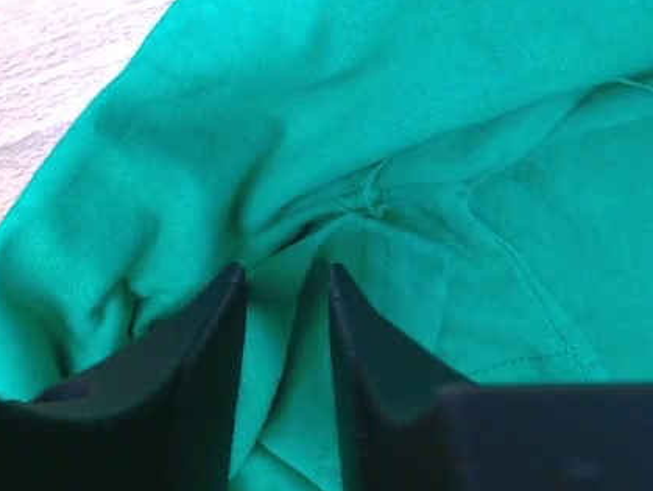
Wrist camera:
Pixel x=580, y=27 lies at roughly 115 millimetres from the camera.
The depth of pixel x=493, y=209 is 152 millimetres.
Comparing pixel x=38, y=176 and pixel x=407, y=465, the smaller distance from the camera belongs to pixel x=407, y=465.
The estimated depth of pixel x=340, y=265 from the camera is 154 millimetres.
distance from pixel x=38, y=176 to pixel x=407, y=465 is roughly 123 millimetres
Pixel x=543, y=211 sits 150 millimetres from the camera.
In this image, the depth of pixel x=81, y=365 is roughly 152 millimetres.
